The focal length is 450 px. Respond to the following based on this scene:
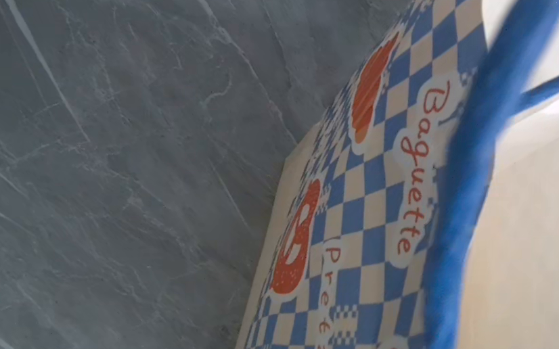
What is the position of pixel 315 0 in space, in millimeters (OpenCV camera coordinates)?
(38, -163, 458)

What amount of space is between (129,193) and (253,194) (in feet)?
0.276

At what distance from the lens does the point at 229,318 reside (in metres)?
0.342

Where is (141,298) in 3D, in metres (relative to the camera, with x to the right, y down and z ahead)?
(-0.086, 0.077, 0.334)

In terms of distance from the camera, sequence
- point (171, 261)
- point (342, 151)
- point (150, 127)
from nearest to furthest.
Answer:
point (342, 151), point (171, 261), point (150, 127)

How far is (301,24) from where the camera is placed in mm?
443

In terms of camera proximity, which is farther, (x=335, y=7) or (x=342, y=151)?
(x=335, y=7)

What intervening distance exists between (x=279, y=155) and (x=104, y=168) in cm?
12.3

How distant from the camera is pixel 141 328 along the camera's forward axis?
32.9cm

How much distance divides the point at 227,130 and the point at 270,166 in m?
0.043

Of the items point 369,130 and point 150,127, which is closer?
point 369,130

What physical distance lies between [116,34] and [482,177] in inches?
14.62

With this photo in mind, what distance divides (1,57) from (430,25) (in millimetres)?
334

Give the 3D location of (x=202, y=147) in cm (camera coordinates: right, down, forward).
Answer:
(-5.5, -2.0, 37.9)

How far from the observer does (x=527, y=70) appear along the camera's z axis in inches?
2.39

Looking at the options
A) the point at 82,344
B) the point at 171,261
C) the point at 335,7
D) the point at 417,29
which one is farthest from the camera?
the point at 335,7

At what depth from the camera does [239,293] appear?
34.9cm

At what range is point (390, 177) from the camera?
0.381 ft

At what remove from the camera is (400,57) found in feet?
0.440

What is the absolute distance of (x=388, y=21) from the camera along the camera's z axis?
1.569 feet

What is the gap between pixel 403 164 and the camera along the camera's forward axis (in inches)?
4.40

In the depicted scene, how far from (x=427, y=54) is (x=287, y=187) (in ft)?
0.822

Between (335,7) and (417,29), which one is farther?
(335,7)
